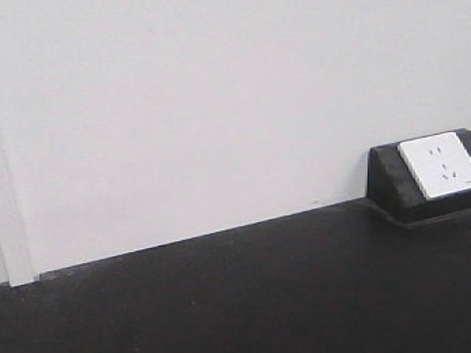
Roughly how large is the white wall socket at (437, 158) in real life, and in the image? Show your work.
Real size ≈ 8.3 cm
Opposite edges: (425, 138), (457, 192)
Apparent size = √((457 − 425)² + (192 − 138)²) = 63 px
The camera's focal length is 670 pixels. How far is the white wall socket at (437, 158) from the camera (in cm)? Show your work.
Depth = focal length × real size / apparent size = 670 × 8.3 / 63 = 88.3 cm
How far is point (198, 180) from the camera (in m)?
0.761
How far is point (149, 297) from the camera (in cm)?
68.7
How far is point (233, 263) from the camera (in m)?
0.742
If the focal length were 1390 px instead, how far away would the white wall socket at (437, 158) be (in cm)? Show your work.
Depth = focal length × real size / apparent size = 1390 × 8.3 / 63 = 183.1 cm
